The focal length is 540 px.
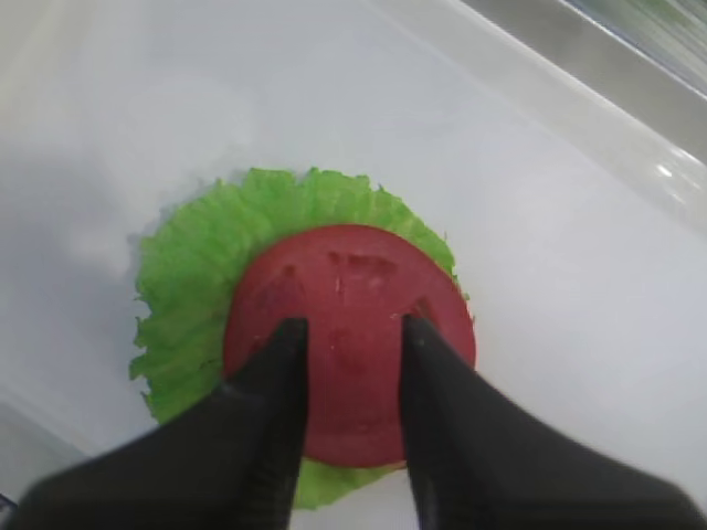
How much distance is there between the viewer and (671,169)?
0.695 feet

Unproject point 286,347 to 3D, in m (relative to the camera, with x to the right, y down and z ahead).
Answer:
(-0.013, 0.018, 0.100)

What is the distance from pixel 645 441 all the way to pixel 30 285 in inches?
9.61

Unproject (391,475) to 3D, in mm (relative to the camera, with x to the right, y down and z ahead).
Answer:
(14, 88, 211)

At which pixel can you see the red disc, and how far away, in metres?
[348, 287], 0.180 metres

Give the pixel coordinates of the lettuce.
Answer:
(181, 281)

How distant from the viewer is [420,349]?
100 mm

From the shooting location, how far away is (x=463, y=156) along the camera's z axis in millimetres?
210

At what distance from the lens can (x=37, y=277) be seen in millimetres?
205

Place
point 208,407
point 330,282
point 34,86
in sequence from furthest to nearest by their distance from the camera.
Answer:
point 34,86, point 330,282, point 208,407

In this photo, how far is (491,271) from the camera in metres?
0.211

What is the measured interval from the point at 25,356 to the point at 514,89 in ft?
0.696

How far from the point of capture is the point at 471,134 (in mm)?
210

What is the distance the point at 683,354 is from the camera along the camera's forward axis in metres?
0.213

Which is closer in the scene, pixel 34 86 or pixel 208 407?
pixel 208 407

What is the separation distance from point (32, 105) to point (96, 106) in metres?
0.024

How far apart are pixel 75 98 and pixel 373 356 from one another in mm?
147

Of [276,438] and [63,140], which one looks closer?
[276,438]

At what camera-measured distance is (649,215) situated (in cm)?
21.2
